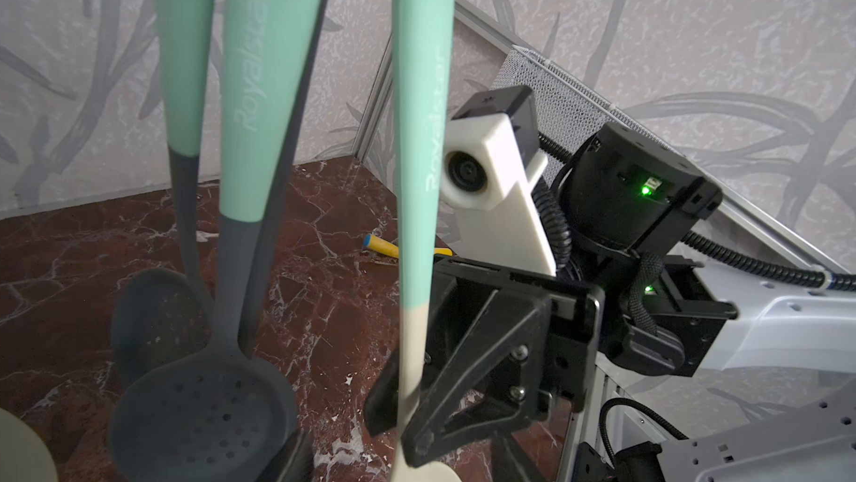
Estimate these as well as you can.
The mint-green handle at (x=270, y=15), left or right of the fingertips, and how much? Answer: About 28 mm to the left, I think.
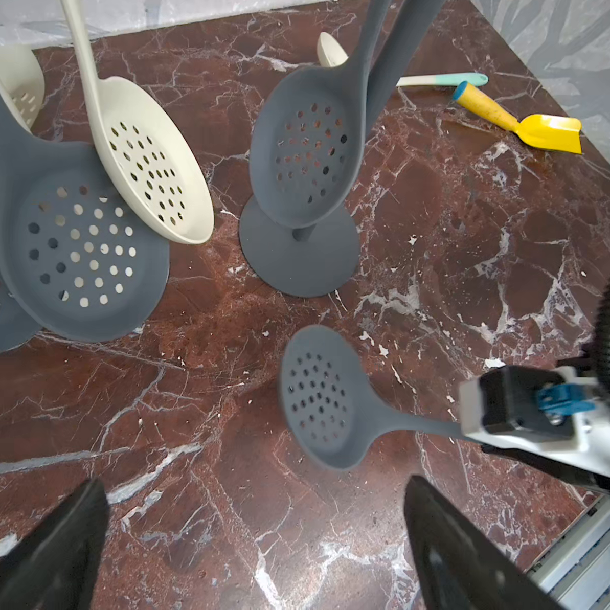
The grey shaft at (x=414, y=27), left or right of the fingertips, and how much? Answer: About 88 mm to the right, I think.
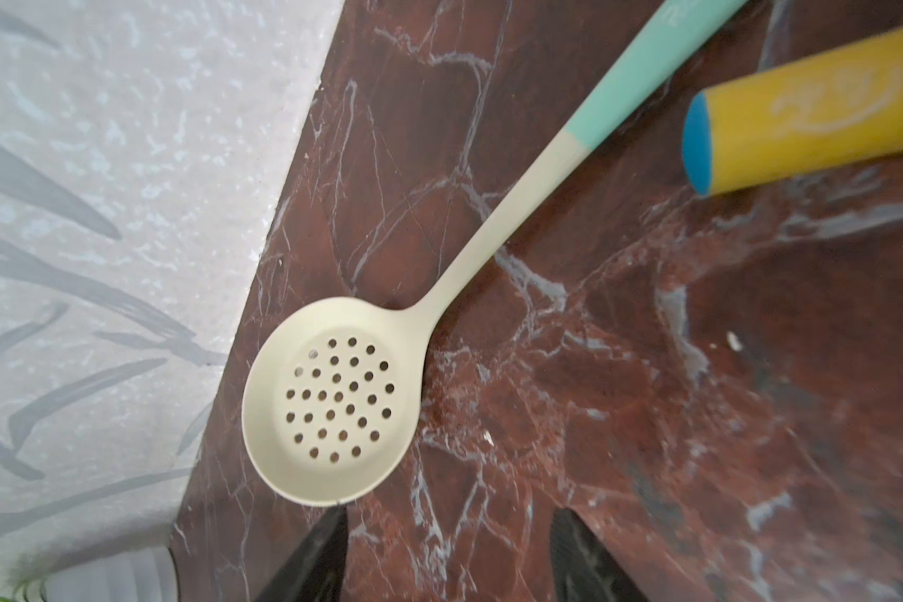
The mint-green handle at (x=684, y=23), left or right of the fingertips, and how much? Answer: About 73 mm to the right, I think.
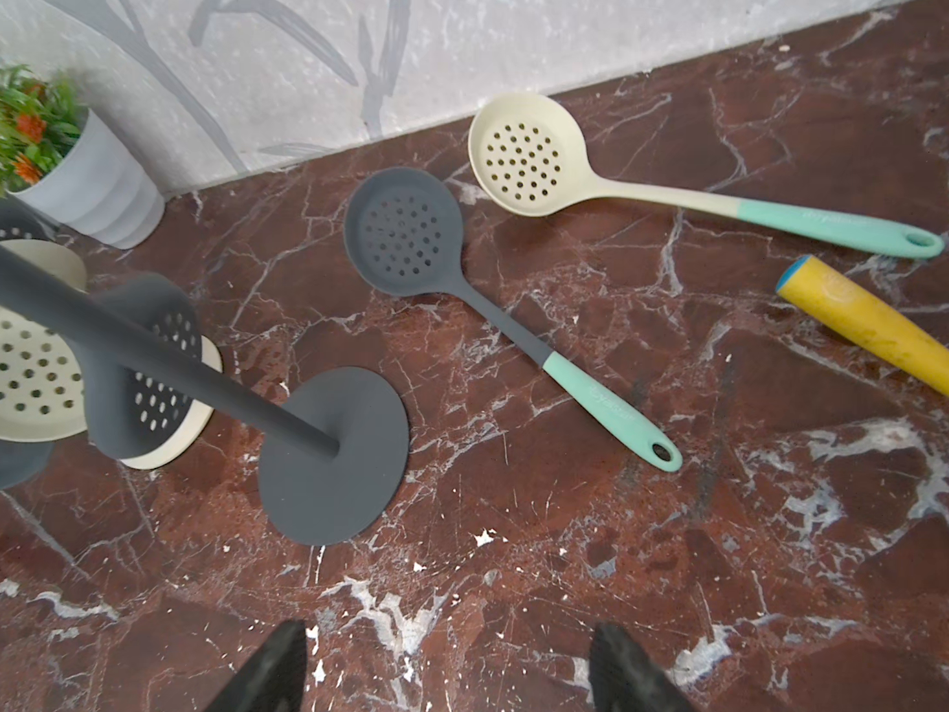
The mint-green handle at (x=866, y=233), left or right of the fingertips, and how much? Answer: About 264 mm to the right, I think.
